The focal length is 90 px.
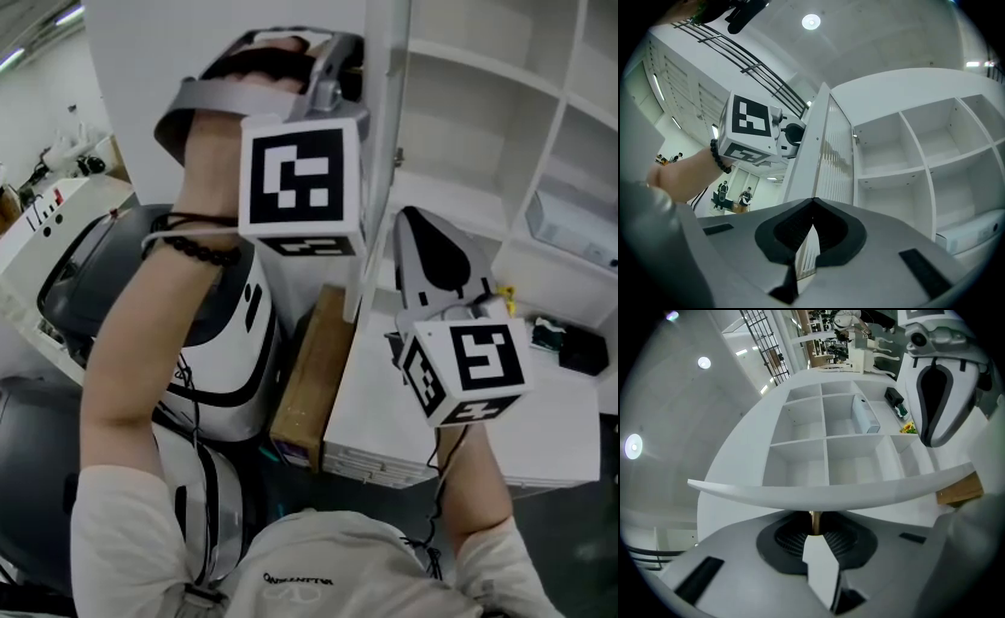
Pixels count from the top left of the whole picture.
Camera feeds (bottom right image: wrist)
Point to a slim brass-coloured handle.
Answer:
(814, 520)

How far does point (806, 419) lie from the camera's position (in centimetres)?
78.9

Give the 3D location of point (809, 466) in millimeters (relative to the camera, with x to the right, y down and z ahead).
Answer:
(-36, 30, 656)

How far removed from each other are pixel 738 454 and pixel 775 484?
0.808m

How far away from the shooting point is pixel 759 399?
3959 mm

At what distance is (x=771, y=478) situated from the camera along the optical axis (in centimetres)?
48.3

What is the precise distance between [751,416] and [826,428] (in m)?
1.257

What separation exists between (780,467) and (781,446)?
0.156 m

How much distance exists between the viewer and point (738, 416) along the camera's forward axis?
3.577 meters

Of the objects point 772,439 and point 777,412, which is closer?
point 772,439

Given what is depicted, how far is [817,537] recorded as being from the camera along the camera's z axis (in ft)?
1.542

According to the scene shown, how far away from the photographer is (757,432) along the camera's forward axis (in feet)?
3.157

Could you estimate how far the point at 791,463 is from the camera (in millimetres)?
694

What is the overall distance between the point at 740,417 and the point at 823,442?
5.574 m

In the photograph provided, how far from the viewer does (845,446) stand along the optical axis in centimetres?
49.8

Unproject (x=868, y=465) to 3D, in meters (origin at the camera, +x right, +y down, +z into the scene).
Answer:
(0.370, 0.024, 0.570)

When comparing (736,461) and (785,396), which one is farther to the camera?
(785,396)

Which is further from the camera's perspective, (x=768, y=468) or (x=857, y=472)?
(x=857, y=472)
